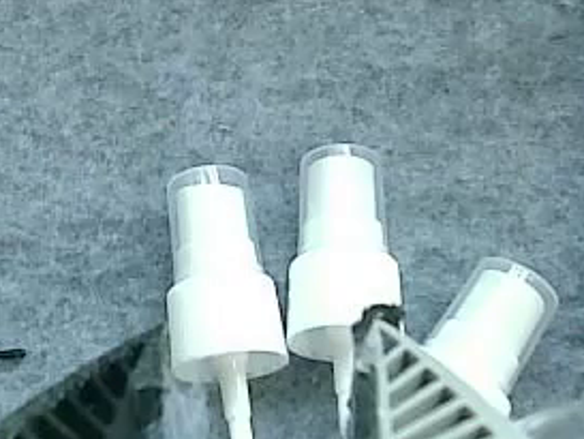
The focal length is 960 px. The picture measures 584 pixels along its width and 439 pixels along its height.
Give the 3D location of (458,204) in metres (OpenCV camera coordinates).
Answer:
(0.036, -0.003, 0.215)

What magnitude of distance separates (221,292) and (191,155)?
0.143 feet

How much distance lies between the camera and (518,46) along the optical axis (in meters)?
0.231

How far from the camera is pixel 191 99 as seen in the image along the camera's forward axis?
0.223 meters

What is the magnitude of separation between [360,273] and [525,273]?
0.033 m

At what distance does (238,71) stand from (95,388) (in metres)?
0.122

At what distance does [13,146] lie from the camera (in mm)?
217

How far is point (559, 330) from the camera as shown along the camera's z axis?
0.205 meters

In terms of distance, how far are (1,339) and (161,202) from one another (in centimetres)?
4.6

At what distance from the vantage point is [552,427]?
18.4cm

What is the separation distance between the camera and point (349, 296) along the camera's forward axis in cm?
18.6

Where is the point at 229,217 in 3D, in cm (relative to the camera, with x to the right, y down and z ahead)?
(-1.3, 0.0, 19.6)

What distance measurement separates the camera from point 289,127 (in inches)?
8.70

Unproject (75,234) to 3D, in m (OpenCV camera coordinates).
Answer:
(-0.047, 0.003, 0.209)

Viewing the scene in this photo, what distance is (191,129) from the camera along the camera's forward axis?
0.721 ft

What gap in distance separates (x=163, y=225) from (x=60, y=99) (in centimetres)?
4.1

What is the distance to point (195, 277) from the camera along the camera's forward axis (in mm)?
188

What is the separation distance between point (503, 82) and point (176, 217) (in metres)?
0.083
